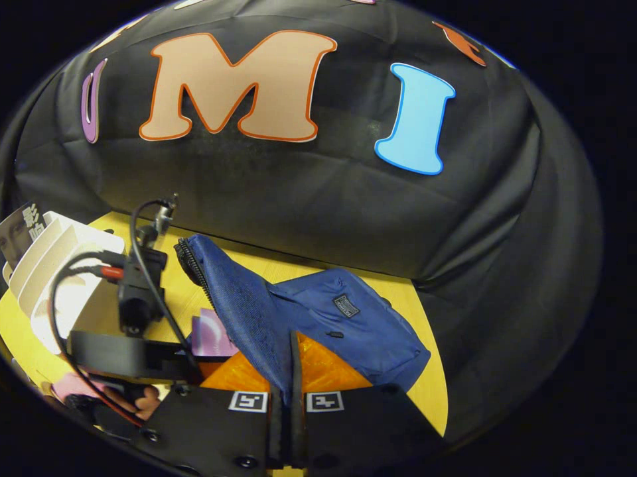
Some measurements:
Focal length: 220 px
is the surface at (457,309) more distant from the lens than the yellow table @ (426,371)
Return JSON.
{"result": true}
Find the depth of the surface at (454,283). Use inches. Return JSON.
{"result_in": 22.6}
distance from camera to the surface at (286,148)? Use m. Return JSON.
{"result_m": 0.380}
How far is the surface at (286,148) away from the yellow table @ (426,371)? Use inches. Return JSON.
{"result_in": 23.6}
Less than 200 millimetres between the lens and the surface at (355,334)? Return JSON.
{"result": false}
